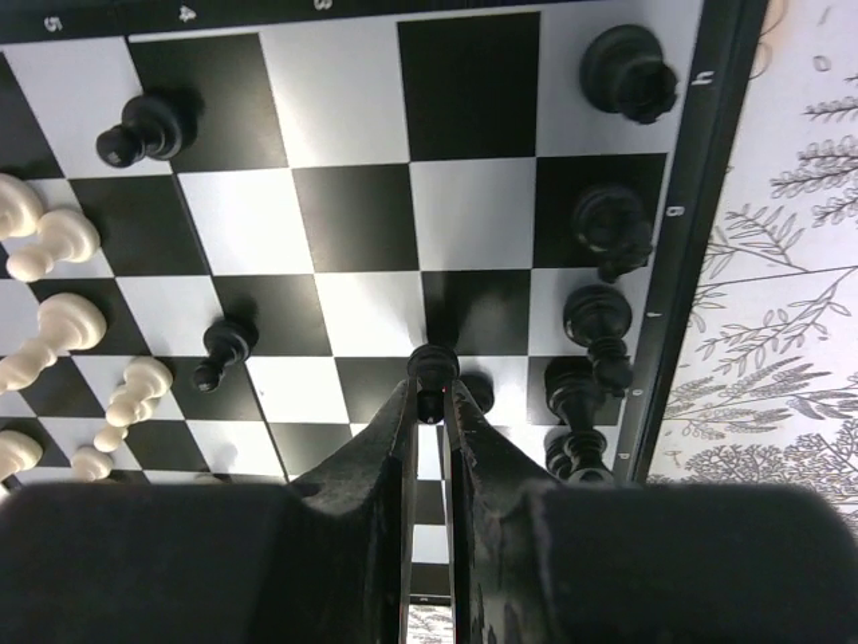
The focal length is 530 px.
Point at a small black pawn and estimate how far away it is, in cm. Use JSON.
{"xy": [231, 341], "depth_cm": 16.4}
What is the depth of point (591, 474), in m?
0.142
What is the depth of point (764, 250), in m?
0.157
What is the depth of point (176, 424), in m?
0.202
